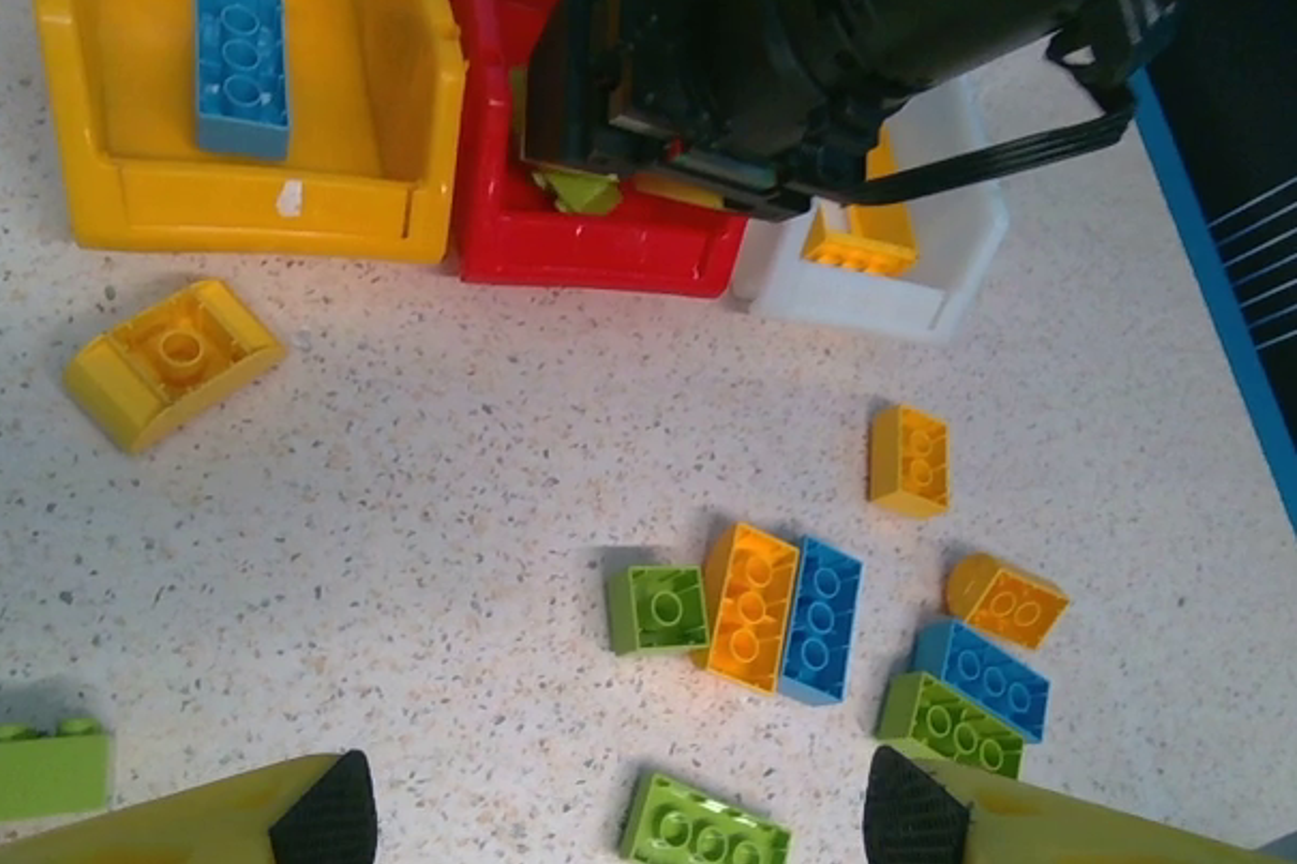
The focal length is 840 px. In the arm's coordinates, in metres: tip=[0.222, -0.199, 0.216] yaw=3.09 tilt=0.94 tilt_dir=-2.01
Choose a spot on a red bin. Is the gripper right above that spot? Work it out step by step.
Red bin: at (601, 247)
Where the gripper would land: (323, 808)
Error right in the picture: about 0.071 m
Error up in the picture: about 0.209 m
Picture right, in the arm's axes = (cos(yaw), sin(yaw)) = (cos(3.09), sin(3.09)) = (-0.999, 0.052)
Picture up, in the arm's axes = (-sin(yaw), cos(yaw)) = (-0.052, -0.999)
Move = error right * picture right + error up * picture up = 0.071 * (-0.999, 0.052) + 0.209 * (-0.052, -0.999) = (-0.082, -0.205) m
Goal = tip + move = (0.222, -0.199) + (-0.082, -0.205) = (0.140, -0.404) m
Distance to move = sqrt((-0.082)^2 + (-0.205)^2) = 0.221 m
Lined up (within 0.02 m)? 0.221 >= 0.02, so no
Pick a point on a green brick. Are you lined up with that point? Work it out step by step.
Green brick: at (11, 770)
Where the gripper would land: (323, 808)
Error right in the picture: about -0.082 m
Error up in the picture: about 0.008 m
Picture right, in the arm's axes = (cos(yaw), sin(yaw)) = (cos(3.09), sin(3.09)) = (-0.999, 0.052)
Picture up, in the arm's axes = (-sin(yaw), cos(yaw)) = (-0.052, -0.999)
Move = error right * picture right + error up * picture up = -0.082 * (-0.999, 0.052) + 0.008 * (-0.052, -0.999) = (0.082, -0.012) m
Goal = tip + move = (0.222, -0.199) + (0.082, -0.012) = (0.304, -0.211) m
Distance to move = sqrt(0.082^2 + (-0.012)^2) = 0.083 m
Lined up (within 0.02 m)? 0.083 >= 0.02, so no
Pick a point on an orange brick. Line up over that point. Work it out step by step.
Orange brick: at (862, 239)
Where the gripper would land: (323, 808)
Error right in the picture: about 0.214 m
Error up in the picture: about 0.265 m
Picture right, in the arm's axes = (cos(yaw), sin(yaw)) = (cos(3.09), sin(3.09)) = (-0.999, 0.052)
Picture up, in the arm's axes = (-sin(yaw), cos(yaw)) = (-0.052, -0.999)
Move = error right * picture right + error up * picture up = 0.214 * (-0.999, 0.052) + 0.265 * (-0.052, -0.999) = (-0.228, -0.254) m
Goal = tip + move = (0.222, -0.199) + (-0.228, -0.254) = (-0.006, -0.453) m
Distance to move = sqrt((-0.228)^2 + (-0.254)^2) = 0.341 m
Lined up already (within 0.02 m)? 0.341 >= 0.02, so no
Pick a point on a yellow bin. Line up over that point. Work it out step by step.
Yellow bin: at (247, 196)
Where the gripper would land: (323, 808)
Error right in the picture: about -0.056 m
Error up in the picture: about 0.187 m
Picture right, in the arm's axes = (cos(yaw), sin(yaw)) = (cos(3.09), sin(3.09)) = (-0.999, 0.052)
Picture up, in the arm's axes = (-sin(yaw), cos(yaw)) = (-0.052, -0.999)
Move = error right * picture right + error up * picture up = -0.056 * (-0.999, 0.052) + 0.187 * (-0.052, -0.999) = (0.046, -0.190) m
Goal = tip + move = (0.222, -0.199) + (0.046, -0.190) = (0.268, -0.389) m
Distance to move = sqrt(0.046^2 + (-0.190)^2) = 0.195 m
Lined up already (within 0.02 m)? 0.195 >= 0.02, so no
